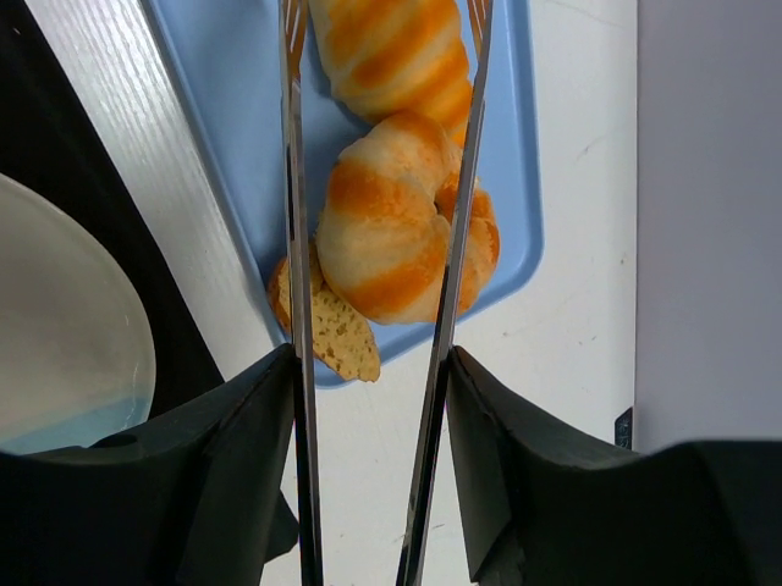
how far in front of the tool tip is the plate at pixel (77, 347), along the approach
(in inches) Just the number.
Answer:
1.7
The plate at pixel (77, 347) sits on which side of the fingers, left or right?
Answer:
left
